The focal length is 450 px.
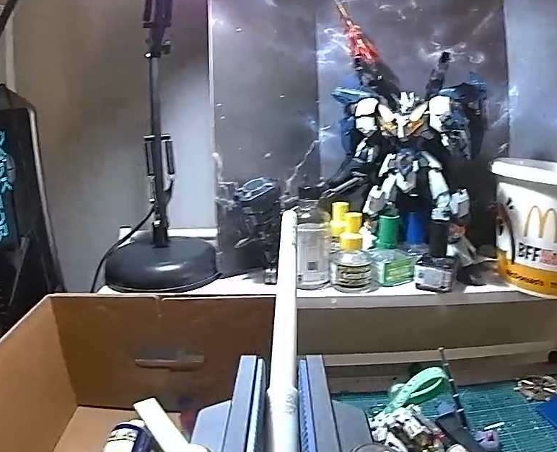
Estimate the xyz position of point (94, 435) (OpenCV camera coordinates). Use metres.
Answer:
(-0.209, 0.232, 0.433)

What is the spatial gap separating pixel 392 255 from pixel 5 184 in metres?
0.458

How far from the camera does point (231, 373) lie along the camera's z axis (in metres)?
0.470

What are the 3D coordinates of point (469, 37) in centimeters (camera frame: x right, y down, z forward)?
(26.9, -27.4, 55.6)

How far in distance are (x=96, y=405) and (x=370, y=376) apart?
13.91 inches

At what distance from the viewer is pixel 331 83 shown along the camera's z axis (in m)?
0.576

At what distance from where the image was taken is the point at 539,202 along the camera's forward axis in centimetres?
42.4

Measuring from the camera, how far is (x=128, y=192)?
2.072 feet

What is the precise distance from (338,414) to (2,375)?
366mm

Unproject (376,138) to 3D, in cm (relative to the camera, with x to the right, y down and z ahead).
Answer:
(11.6, -10.6, 52.0)

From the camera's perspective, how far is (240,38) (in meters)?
0.501

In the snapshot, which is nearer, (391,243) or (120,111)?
(391,243)

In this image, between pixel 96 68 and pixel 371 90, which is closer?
pixel 371 90

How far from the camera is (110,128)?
61.0 cm

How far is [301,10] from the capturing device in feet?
1.806

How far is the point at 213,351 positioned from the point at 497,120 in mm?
494

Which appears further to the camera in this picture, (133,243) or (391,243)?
(133,243)

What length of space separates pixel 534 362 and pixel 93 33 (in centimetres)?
80.3

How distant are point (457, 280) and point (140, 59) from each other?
515mm

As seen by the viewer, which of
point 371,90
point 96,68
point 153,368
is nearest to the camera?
point 153,368

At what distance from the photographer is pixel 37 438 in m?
0.373

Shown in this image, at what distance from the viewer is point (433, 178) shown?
1.596 feet

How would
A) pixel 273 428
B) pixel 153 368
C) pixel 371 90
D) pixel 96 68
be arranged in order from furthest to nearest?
pixel 96 68 → pixel 371 90 → pixel 153 368 → pixel 273 428
